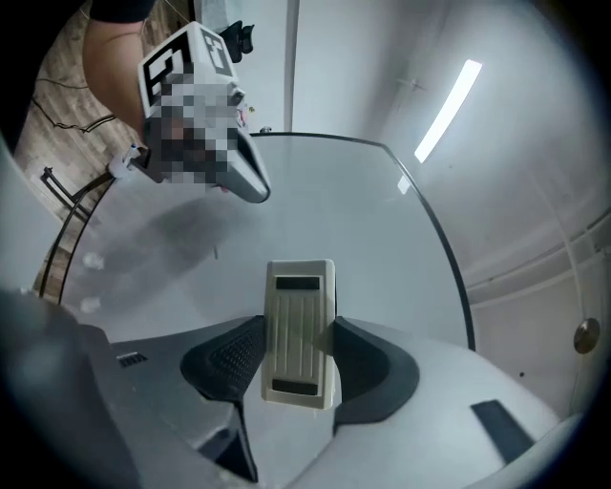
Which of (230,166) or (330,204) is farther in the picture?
(330,204)

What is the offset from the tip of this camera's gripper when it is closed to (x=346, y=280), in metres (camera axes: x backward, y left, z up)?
(-0.054, -0.056, 0.011)

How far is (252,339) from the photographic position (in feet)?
0.262

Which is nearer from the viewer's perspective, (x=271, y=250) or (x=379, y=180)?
(x=271, y=250)

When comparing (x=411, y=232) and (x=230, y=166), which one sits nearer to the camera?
(x=230, y=166)

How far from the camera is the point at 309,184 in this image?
23.0cm

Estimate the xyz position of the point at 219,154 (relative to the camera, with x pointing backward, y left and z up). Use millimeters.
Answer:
(-105, 75, 79)

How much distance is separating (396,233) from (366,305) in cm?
12.3

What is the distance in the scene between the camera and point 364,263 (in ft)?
0.567

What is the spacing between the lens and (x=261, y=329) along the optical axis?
0.090 metres

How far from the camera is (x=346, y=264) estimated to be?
0.558 feet

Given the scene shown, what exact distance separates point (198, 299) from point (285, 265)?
0.116 meters

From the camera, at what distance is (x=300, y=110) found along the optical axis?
1.906 m

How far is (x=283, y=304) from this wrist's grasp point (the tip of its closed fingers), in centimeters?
1.8

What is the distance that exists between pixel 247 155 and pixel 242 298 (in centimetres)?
16.6

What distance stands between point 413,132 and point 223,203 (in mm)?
2789

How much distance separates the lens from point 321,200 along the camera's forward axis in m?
0.216

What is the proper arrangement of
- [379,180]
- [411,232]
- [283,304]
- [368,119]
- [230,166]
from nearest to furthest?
1. [283,304]
2. [230,166]
3. [411,232]
4. [379,180]
5. [368,119]

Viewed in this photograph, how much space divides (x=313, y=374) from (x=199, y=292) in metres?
0.141

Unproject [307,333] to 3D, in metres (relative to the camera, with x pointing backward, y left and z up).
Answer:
(-0.086, -0.003, -0.059)

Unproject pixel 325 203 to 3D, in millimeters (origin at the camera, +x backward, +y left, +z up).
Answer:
(-213, -32, 61)

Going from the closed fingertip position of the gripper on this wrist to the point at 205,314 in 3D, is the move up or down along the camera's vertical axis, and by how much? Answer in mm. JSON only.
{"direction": "down", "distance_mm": 22}

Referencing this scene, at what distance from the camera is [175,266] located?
14.4 centimetres

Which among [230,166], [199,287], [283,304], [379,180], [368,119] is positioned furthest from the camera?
[368,119]

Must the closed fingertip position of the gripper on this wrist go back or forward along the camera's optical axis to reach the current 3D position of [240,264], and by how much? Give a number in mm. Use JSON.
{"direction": "forward", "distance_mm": 50}

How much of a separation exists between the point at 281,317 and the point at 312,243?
0.105 m

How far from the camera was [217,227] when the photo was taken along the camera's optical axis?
6.91 inches
